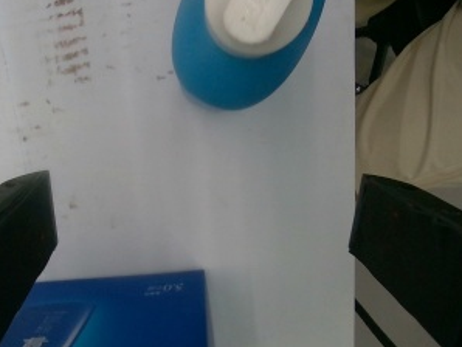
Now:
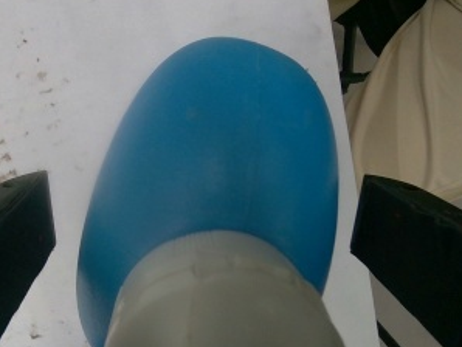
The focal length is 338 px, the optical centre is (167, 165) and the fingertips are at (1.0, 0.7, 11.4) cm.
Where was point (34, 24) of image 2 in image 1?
out of view
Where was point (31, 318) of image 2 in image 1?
[73, 190]
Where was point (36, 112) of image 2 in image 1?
[115, 19]
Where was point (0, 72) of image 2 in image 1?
out of view
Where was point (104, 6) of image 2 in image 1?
out of view
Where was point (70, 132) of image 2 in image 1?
[137, 39]
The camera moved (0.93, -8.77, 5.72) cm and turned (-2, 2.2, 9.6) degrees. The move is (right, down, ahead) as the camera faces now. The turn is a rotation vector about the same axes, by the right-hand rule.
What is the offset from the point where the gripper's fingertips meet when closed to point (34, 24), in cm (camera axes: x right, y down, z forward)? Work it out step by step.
Match in image 1: out of view, so can't triangulate
Depth ≈ 20.8 cm
Right of the camera = (x - centre x) * depth / focal length = (34 - 167) * 20.8 / 338 = -8.2 cm
Down from the camera = (y - centre y) * depth / focal length = (24 - 165) * 20.8 / 338 = -8.7 cm
From the fingertips = (right, down, depth) - fingertips = (-8.2, -8.7, 20.8) - (1.0, 0.7, 11.4) = (-9.2, -9.4, 9.4) cm
Would closing now pinch that exact spot? no
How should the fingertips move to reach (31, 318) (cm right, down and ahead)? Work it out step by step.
Match in image 1: (73, 190)
Lens distortion: small
With the camera's turn undone = (73, 190) rotated by (2, -2.2, -9.6) degrees = (64, 195)
Parallax in y = 195 - 318 = -123 px
Pixels from centre = 195 - 165 = 30 px
Depth = (focal length * move down - pixels from centre * move ahead) / parallax = (338 * (-8.77) - 30 * 5.72) / (-123) = (-2964.26 - 171.6) / (-123) = -3135.86 / (-123) = 25.5 cm
Right of the camera = (x - centre x) * depth / focal length = (31 - 167) * 25.5 / 338 = -10.3 cm
Down from the camera = (y - centre y) * depth / focal length = (318 - 165) * 25.5 / 338 = 11.5 cm
From the fingertips = (right, down, depth) - fingertips = (-10.3, 11.5, 25.5) - (1.0, 0.7, 11.4) = (-11.3, 10.8, 14.1) cm
Would closing now pinch that exact spot? no
